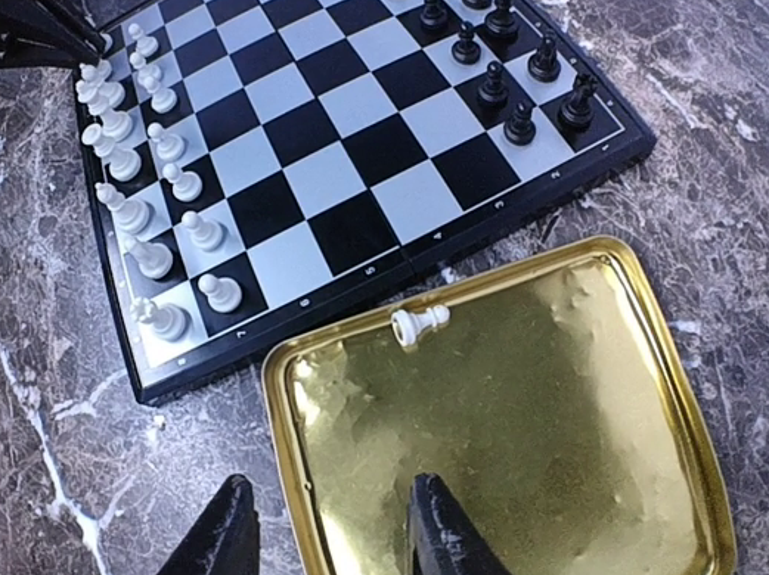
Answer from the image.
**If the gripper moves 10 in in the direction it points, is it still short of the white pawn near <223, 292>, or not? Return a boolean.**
false

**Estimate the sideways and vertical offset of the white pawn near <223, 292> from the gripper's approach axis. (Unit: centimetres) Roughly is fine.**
left by 5 cm; down by 3 cm

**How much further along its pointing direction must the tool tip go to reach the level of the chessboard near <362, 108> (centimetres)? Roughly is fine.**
approx. 19 cm

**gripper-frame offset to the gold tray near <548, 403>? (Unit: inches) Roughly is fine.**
right by 4 in; down by 2 in; forward by 3 in

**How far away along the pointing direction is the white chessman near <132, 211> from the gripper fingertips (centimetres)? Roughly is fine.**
approx. 17 cm

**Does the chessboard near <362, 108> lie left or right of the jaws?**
right

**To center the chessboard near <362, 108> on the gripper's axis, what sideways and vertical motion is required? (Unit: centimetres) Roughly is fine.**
right by 2 cm; up by 4 cm

